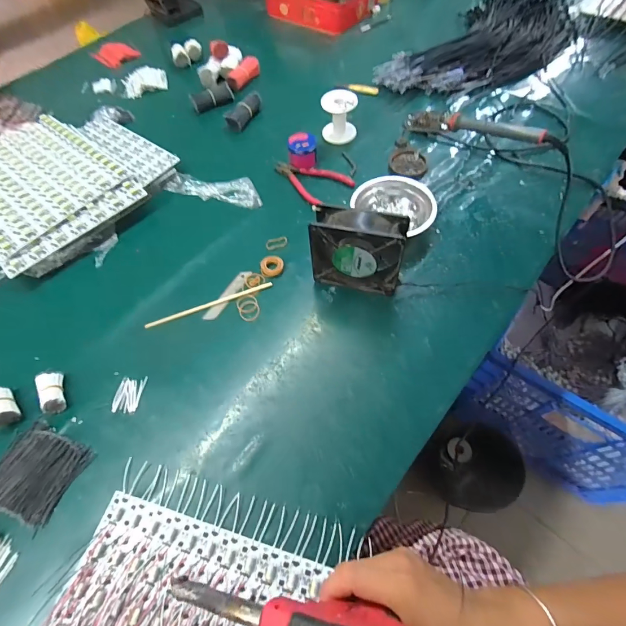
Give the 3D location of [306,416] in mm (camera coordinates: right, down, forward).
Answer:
(-8, 127, 436)

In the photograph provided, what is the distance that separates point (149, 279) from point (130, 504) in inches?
12.44

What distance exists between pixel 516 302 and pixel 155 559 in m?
0.537

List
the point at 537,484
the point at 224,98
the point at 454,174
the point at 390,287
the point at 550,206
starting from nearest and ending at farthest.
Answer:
the point at 390,287 → the point at 550,206 → the point at 454,174 → the point at 224,98 → the point at 537,484

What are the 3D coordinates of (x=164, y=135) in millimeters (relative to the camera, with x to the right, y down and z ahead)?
(-305, -365, 727)

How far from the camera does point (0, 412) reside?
43.0 cm

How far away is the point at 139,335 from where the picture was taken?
1.662ft

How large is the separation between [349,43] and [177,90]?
54.6 centimetres

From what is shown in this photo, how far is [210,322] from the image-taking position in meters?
0.511

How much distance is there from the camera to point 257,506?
384 mm

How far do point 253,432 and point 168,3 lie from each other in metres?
1.076

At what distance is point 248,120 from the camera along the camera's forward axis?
2.420 feet

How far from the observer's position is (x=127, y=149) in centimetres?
66.5

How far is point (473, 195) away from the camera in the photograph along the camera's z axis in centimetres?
60.4

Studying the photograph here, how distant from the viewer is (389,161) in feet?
2.149

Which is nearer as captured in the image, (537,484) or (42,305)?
(42,305)

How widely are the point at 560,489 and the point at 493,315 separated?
0.777 meters

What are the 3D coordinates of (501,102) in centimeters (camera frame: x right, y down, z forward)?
(36.5, -40.8, 70.6)

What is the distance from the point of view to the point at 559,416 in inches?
31.33

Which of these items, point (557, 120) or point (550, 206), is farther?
point (557, 120)

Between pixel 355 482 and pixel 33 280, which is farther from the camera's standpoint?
pixel 33 280

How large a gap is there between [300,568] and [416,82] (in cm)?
84.1

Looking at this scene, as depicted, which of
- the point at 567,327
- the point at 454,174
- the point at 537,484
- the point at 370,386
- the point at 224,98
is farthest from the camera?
the point at 567,327
